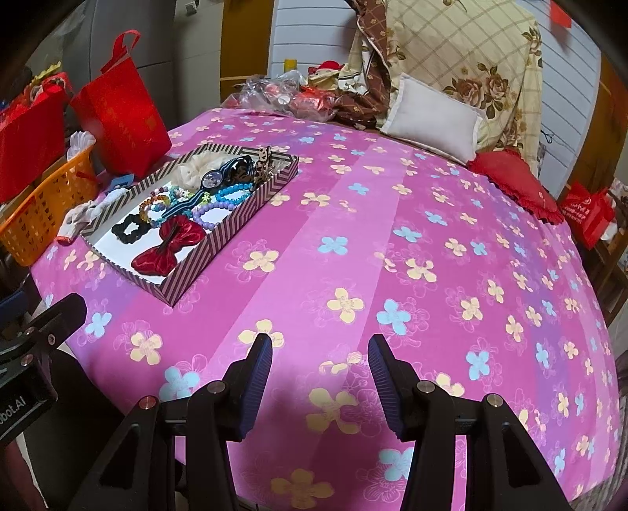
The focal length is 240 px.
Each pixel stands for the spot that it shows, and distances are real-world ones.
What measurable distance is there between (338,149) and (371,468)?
0.61m

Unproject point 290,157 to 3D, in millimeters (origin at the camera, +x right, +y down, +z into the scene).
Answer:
(-47, -220, 401)

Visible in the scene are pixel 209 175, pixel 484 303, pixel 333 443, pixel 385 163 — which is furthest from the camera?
pixel 385 163

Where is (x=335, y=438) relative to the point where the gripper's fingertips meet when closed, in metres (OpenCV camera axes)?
(0.015, 0.092, 0.034)

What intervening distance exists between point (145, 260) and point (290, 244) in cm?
18.4

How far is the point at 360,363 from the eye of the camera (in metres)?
0.21

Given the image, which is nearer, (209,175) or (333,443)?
(333,443)

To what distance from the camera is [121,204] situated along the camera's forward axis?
292 mm

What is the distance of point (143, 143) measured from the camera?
1.093ft

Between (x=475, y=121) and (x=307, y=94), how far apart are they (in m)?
0.77

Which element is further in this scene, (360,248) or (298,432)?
(360,248)

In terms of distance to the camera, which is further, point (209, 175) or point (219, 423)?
point (209, 175)

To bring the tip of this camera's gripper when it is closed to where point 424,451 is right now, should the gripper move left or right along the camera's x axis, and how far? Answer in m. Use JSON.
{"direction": "right", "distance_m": 0.027}

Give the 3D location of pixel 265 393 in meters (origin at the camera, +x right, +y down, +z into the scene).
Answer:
(-0.042, 0.095, 0.183)

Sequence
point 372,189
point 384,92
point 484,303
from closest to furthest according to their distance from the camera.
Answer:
1. point 484,303
2. point 372,189
3. point 384,92

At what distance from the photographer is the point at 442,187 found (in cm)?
48.0

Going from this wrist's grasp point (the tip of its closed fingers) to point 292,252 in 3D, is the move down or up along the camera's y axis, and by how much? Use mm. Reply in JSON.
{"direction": "up", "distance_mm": 68}

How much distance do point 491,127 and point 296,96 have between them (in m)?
0.89

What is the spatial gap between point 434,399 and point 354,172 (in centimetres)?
46.8

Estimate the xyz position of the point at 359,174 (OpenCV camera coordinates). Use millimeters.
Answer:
(87, -211, 452)

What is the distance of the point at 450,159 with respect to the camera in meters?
0.77

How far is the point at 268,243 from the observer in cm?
29.5

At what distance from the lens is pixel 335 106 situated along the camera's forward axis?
82.0cm

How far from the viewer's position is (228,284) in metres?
0.25

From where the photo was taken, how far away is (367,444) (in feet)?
0.53

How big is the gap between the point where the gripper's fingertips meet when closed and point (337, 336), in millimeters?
99

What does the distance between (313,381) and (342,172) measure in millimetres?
396
